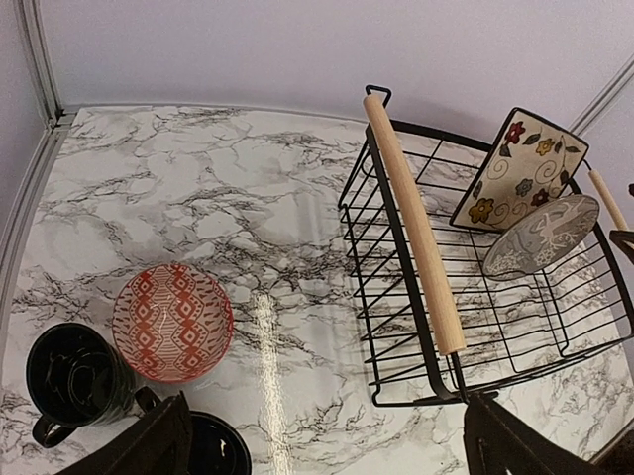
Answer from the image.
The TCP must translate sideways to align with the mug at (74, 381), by 25 centimeters to the left.
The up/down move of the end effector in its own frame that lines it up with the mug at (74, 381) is 14 centimeters down.
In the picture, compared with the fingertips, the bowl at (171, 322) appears higher.
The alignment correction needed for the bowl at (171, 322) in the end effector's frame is 16 centimeters to the left and 12 centimeters down.
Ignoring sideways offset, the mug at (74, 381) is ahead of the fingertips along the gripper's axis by 11 centimeters.
